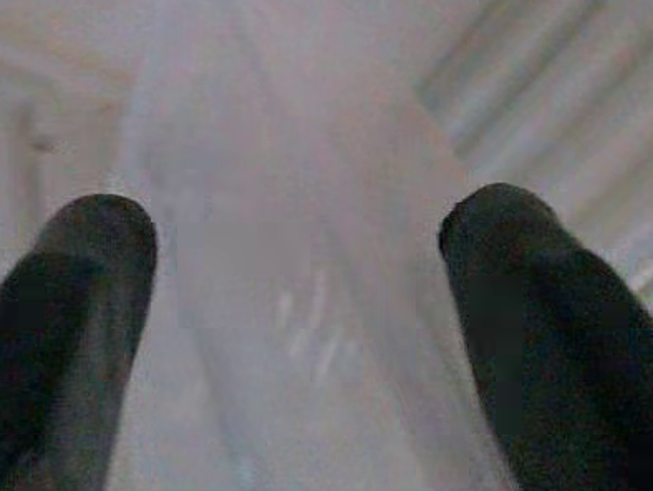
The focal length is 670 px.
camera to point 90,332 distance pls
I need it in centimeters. 6.6cm
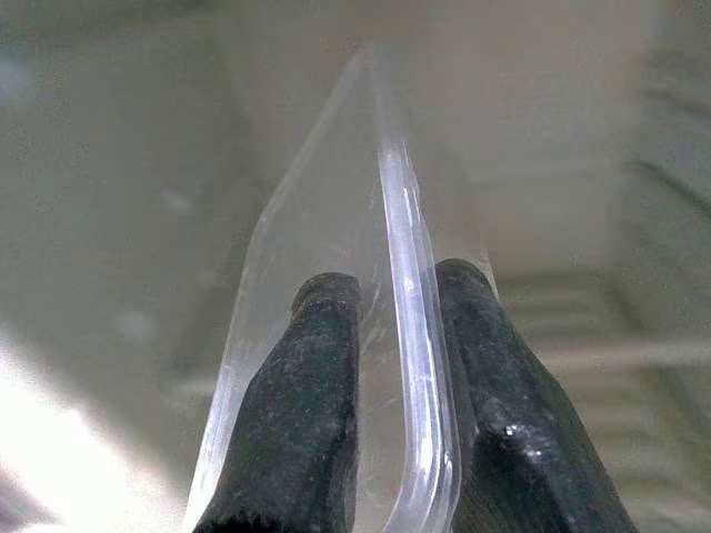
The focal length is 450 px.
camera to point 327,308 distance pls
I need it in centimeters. 7.5cm
